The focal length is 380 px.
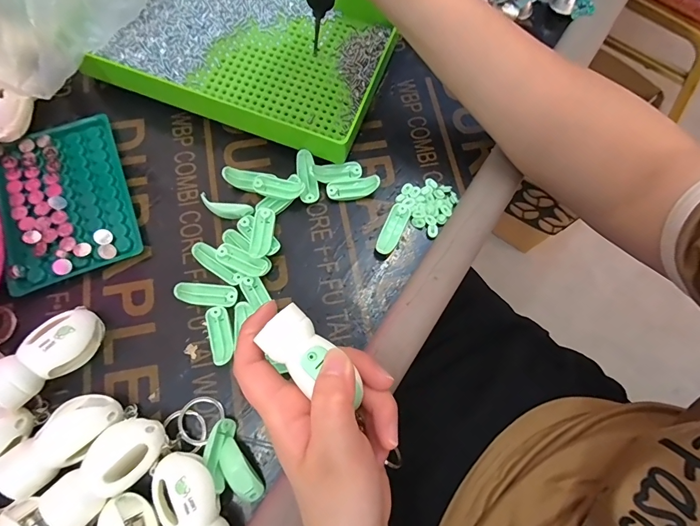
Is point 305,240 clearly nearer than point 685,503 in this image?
No

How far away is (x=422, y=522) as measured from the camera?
1.006ft

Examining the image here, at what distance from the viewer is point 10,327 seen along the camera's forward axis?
27.0 centimetres

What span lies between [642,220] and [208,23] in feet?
1.23

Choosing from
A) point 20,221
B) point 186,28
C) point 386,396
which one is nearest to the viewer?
point 386,396

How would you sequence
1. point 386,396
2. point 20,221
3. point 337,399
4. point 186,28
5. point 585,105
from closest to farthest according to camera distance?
1. point 337,399
2. point 386,396
3. point 585,105
4. point 20,221
5. point 186,28

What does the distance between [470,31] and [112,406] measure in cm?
32.6

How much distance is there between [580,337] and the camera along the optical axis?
41.03 inches

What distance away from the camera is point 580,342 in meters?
1.04

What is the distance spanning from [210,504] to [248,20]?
371 millimetres

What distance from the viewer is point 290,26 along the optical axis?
1.103ft

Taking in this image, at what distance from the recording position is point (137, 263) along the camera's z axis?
286mm

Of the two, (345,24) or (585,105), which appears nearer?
(585,105)

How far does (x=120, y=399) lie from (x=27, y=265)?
0.12 m

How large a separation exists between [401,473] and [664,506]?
0.599 feet

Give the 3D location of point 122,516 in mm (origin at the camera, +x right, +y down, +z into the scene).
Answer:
(-130, 145, 219)

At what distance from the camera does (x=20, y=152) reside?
0.982 feet

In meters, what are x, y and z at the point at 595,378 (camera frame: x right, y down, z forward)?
(0.235, 0.111, 0.364)

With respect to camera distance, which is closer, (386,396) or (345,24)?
(386,396)

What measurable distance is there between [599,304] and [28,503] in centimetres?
112.4

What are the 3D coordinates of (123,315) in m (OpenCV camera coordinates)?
(-0.164, 0.038, 0.275)

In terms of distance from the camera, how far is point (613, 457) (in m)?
0.27

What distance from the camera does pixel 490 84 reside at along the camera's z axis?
250mm
